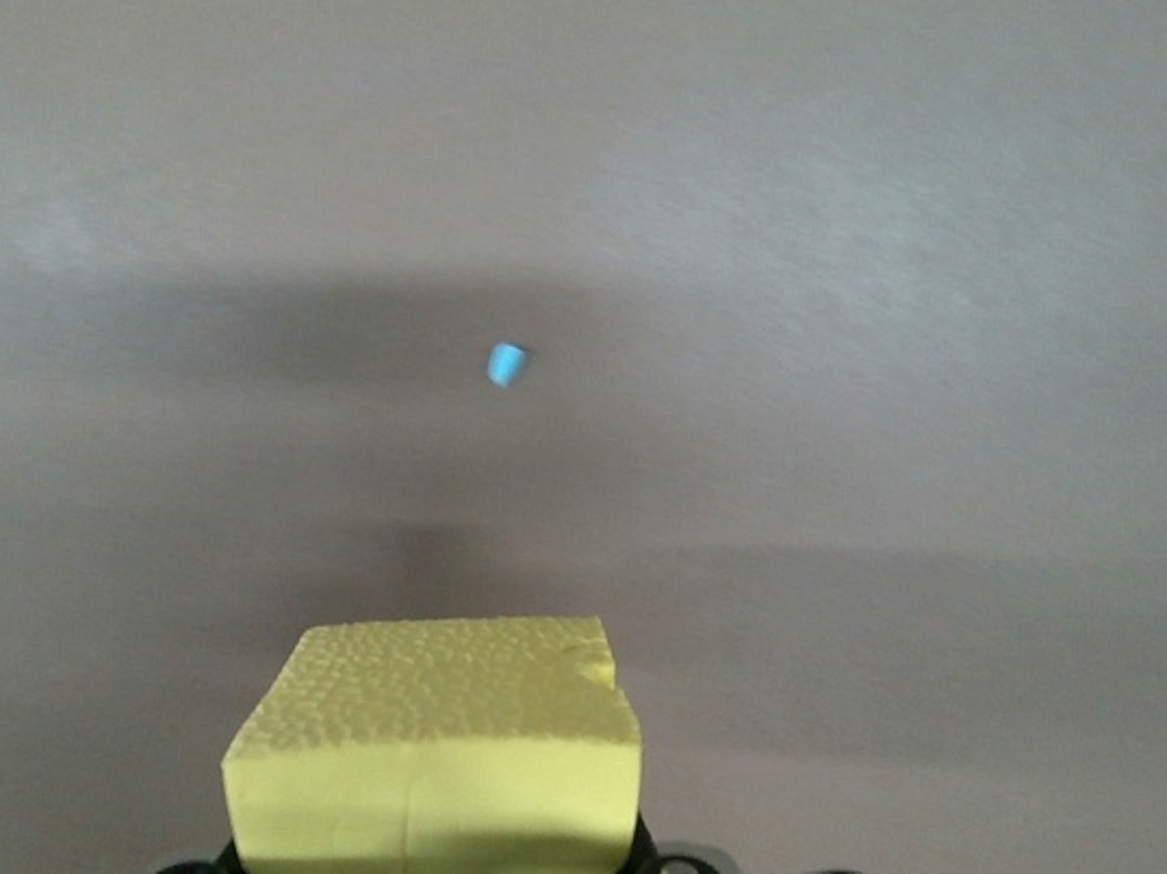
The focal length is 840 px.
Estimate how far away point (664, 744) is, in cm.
27.0
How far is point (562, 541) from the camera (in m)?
0.26
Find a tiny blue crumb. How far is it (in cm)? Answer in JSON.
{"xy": [506, 363], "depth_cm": 24.7}
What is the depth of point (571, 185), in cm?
23.5
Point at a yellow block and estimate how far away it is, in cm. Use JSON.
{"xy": [432, 775], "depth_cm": 11.3}
